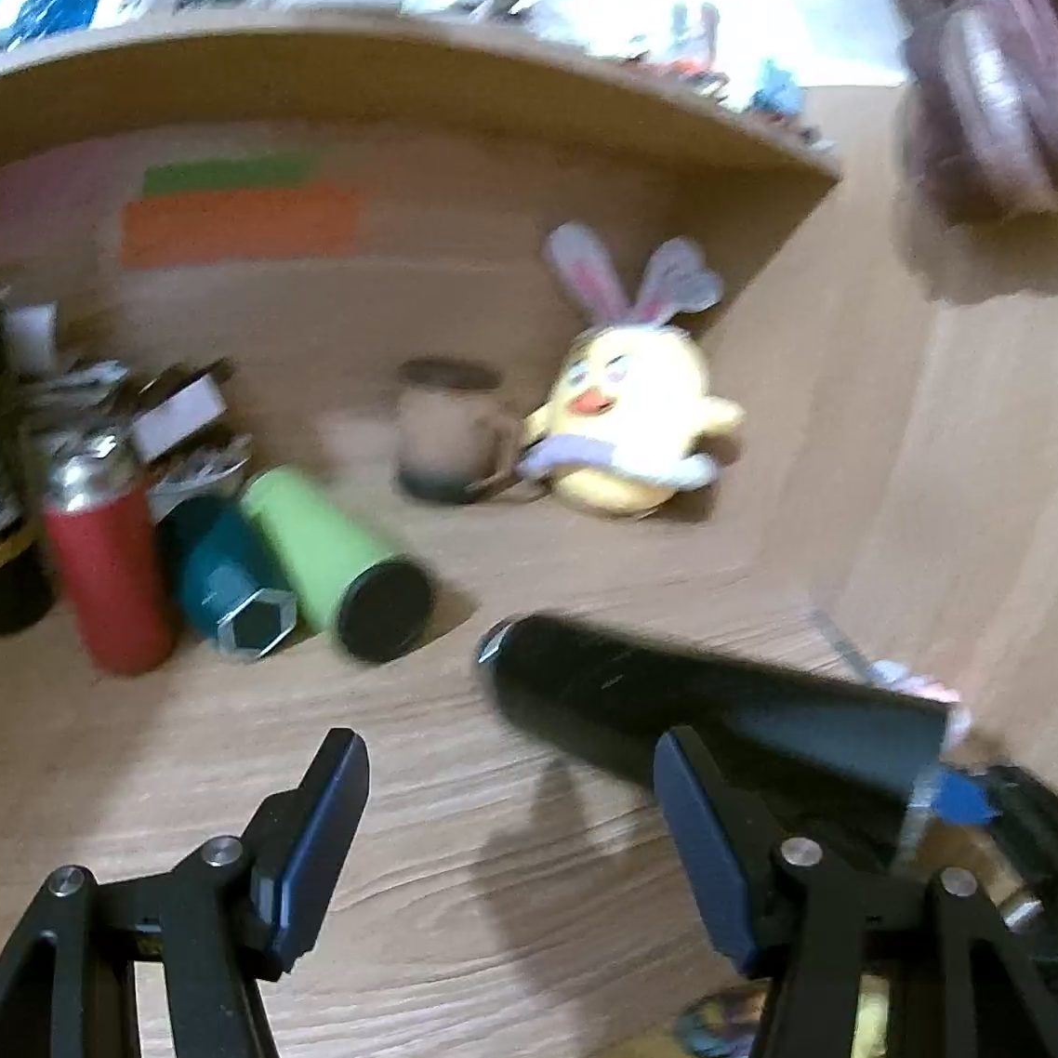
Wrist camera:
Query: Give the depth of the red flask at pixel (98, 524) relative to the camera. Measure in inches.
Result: Close to 8.7 inches.
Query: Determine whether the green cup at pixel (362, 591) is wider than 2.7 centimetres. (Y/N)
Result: Y
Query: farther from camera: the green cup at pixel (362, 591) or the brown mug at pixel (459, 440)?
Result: My answer is the brown mug.
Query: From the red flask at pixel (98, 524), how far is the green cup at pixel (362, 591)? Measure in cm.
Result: I'd say 14.2 centimetres.
